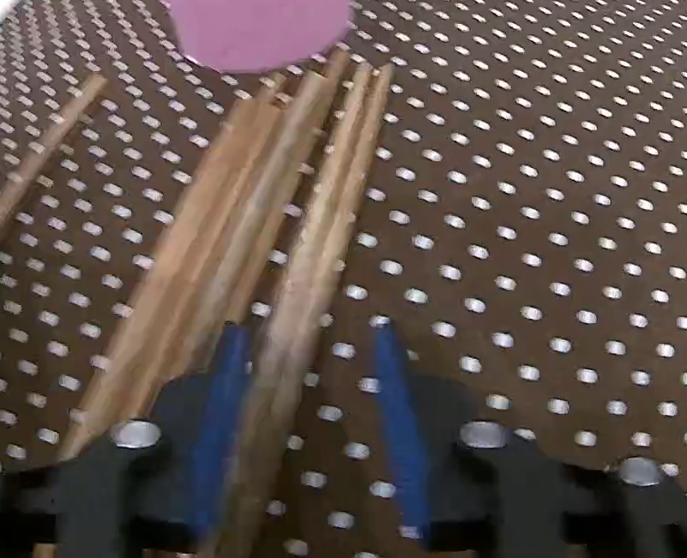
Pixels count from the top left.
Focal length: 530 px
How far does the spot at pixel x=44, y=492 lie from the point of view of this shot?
Roughly 7.1 centimeters.
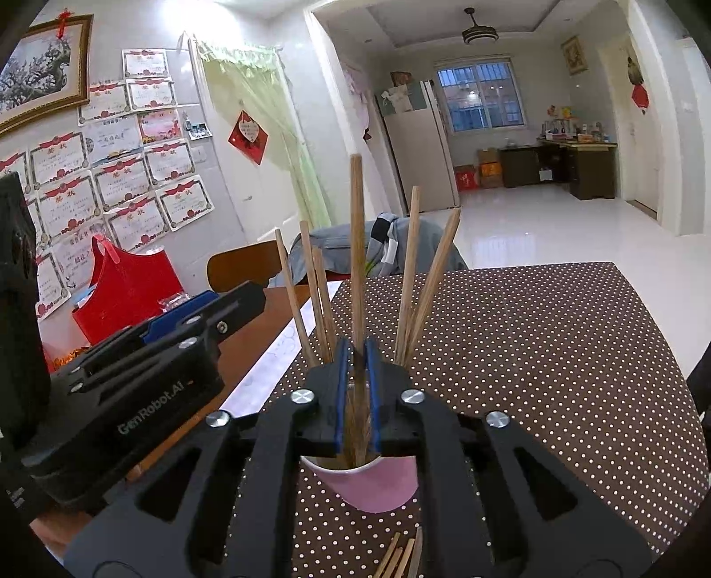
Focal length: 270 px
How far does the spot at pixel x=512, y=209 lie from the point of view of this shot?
Roughly 274.4 centimeters.
